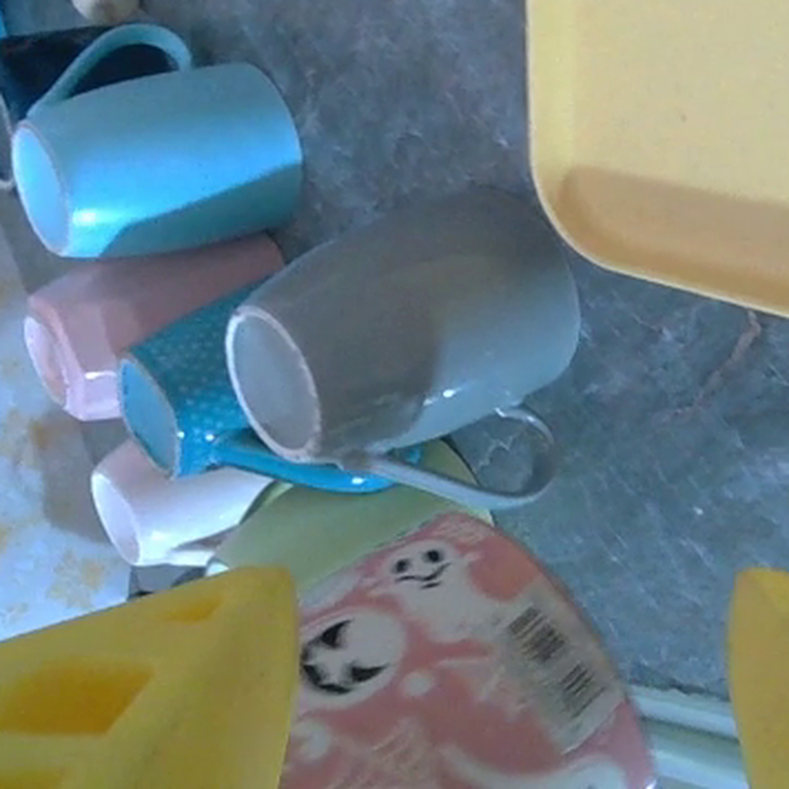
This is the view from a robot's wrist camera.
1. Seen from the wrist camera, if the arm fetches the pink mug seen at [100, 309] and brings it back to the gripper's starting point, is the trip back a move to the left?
no
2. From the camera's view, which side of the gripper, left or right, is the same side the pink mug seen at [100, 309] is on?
left
